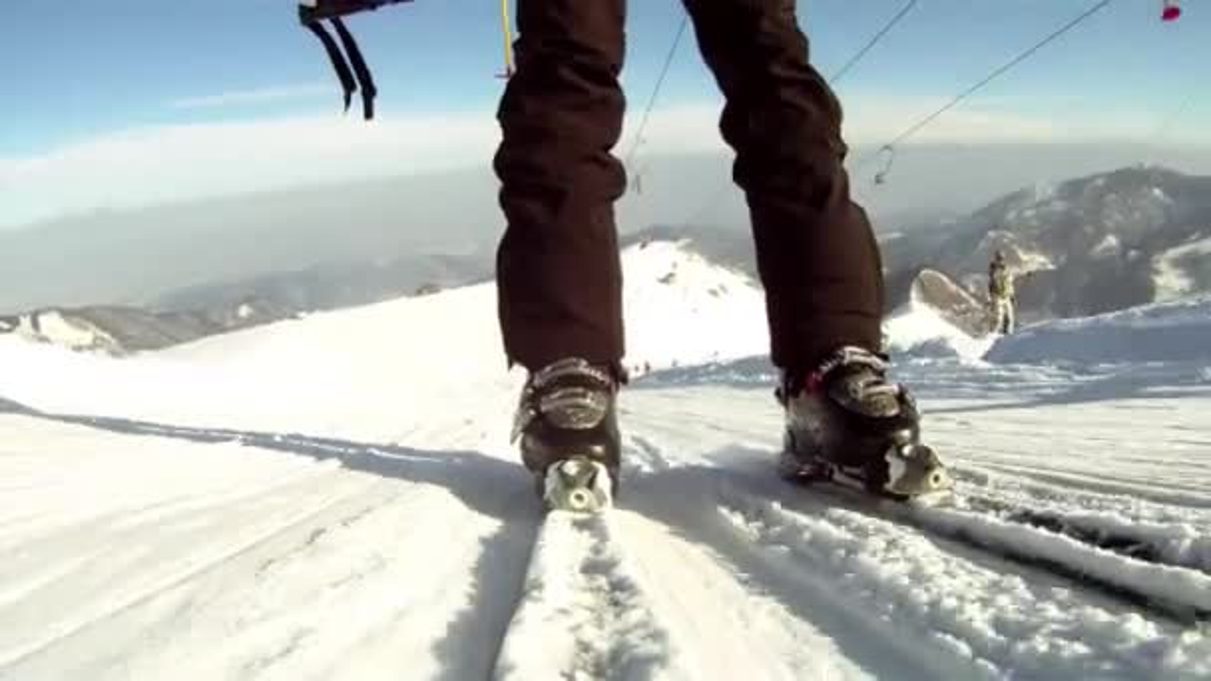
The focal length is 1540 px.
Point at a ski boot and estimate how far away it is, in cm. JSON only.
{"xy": [857, 431], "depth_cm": 191.9}
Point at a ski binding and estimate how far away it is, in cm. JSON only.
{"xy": [879, 480], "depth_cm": 184.8}
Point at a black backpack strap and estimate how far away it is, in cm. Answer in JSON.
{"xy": [357, 68], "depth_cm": 268.3}
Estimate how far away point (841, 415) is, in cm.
195.4
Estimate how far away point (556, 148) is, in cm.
205.4
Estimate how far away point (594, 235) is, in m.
2.08
